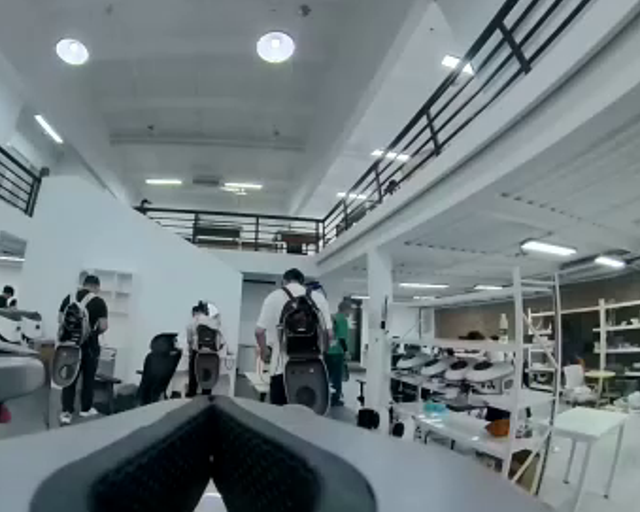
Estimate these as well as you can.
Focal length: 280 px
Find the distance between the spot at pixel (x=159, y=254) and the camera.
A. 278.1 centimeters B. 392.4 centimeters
B
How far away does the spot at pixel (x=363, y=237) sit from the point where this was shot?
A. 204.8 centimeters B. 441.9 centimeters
B
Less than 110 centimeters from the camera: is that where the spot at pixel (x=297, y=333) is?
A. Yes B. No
B
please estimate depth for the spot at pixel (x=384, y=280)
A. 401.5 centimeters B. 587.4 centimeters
A
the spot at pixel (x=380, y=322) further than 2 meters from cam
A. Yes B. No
A
